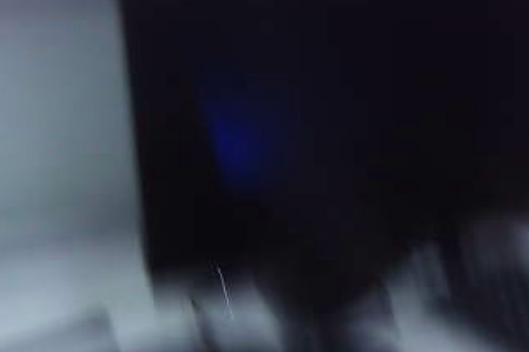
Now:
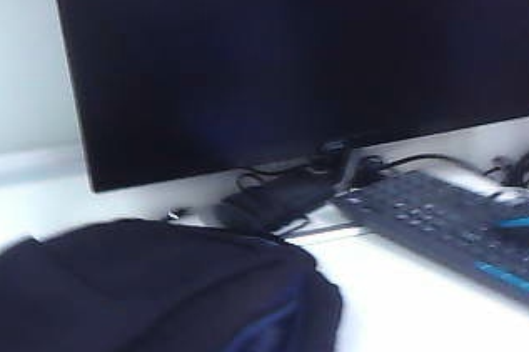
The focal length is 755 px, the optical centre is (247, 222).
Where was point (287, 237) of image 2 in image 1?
[366, 339]
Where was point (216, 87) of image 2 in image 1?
[298, 172]
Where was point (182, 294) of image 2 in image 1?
out of view
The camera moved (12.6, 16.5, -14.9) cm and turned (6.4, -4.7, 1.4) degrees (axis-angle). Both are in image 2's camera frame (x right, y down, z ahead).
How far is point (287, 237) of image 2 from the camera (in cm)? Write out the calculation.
Same point in image 1: (366, 339)
Lens distortion: small
Without the rotation = (366, 339) rotated by (-6.4, 4.7, -1.4) degrees = (438, 426)
Disparity in y = 426 - 237 = 189 px
Pixels from centre = 426 - 222 = 204 px
Depth = (focal length × move down - pixels from centre × move ahead) / disparity = (755 × 16.5 - 204 × (-14.9)) / 189 = (12457.5 - (-3039.6)) / 189 = 15497.1 / 189 = 82.0 cm
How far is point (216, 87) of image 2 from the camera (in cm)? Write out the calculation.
Same point in image 1: (298, 172)
Lens distortion: small
Without the rotation = (298, 172) rotated by (-6.4, 4.7, -1.4) degrees = (360, 254)
Disparity in y = 254 - 87 = 167 px
Pixels from centre = 254 - 222 = 32 px
Depth = (focal length × move down - pixels from centre × move ahead) / disparity = (755 × 16.5 - 32 × (-14.9)) / 167 = (12457.5 - (-476.8)) / 167 = 12934.3 / 167 = 77.5 cm
